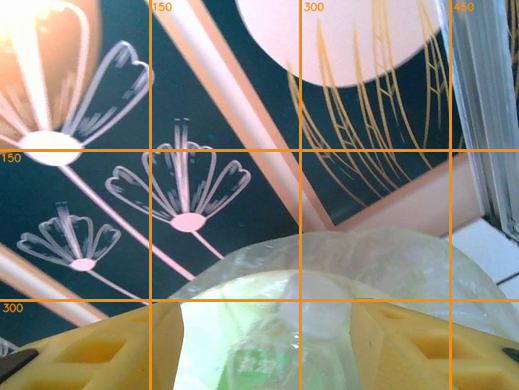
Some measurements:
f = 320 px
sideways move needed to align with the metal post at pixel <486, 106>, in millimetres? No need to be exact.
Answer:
right by 267
